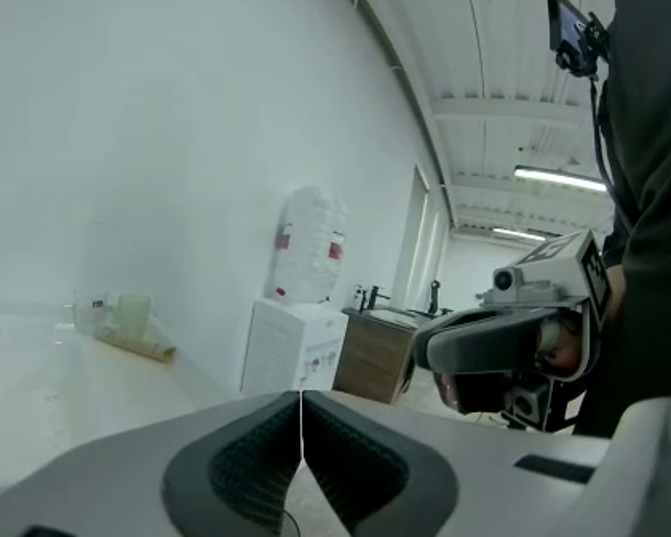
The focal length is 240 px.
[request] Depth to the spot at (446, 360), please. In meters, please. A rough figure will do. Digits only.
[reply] 0.13
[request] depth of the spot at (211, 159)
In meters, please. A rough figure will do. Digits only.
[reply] 0.67
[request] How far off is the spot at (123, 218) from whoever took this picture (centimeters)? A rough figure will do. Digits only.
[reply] 48
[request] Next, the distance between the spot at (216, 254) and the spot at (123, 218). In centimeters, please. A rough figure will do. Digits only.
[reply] 32
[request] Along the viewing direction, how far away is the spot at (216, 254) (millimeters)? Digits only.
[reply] 755
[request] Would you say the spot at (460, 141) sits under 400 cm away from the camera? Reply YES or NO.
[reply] YES.
